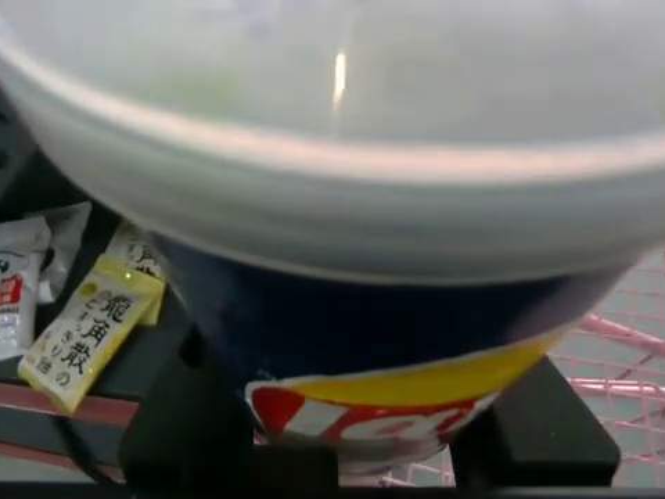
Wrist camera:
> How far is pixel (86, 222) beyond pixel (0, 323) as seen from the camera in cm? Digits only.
10.8
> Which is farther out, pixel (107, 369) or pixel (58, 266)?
pixel (58, 266)
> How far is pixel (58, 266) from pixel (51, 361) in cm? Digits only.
16.0
